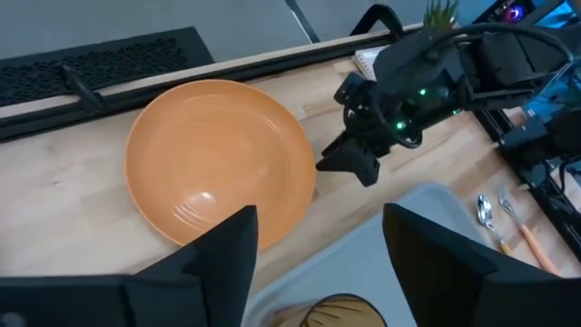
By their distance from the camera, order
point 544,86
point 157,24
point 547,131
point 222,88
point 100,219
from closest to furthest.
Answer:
point 544,86 < point 100,219 < point 222,88 < point 547,131 < point 157,24

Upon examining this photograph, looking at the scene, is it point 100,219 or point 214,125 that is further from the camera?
point 214,125

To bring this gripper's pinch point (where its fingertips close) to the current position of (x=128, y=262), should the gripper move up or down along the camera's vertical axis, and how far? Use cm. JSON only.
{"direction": "down", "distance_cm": 9.1}

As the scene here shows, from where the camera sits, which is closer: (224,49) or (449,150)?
(449,150)

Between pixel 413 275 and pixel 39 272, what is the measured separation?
0.384 metres

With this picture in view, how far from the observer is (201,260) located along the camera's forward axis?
65 mm

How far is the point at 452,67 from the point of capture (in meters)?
0.280

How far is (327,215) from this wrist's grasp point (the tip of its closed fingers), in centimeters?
34.8

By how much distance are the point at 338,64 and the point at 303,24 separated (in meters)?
1.451

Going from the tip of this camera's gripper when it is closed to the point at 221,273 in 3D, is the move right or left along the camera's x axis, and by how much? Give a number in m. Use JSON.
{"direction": "left", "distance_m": 0.027}

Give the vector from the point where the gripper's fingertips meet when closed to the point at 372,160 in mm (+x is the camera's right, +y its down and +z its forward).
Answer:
(82, -27, 231)

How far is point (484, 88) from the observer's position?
30.4 centimetres

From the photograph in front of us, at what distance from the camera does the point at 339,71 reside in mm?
580

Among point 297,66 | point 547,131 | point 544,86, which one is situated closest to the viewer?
point 544,86

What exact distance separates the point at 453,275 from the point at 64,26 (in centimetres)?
172.2

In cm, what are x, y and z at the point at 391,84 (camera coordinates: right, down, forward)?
(10.1, -8.5, 30.0)

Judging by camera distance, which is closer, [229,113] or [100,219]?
[100,219]

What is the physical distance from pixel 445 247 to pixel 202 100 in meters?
0.412

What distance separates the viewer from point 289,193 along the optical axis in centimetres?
43.6

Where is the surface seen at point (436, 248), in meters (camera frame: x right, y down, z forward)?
(0.036, 0.020, 0.073)

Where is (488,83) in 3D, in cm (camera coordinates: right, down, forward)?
(20.2, -8.6, 30.1)

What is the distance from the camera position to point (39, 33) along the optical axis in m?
1.227

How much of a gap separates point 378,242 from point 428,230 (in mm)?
406

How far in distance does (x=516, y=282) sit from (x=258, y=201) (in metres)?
0.381

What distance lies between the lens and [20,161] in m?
0.336

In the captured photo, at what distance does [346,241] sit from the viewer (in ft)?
1.400

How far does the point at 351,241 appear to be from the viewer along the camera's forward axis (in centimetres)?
44.6
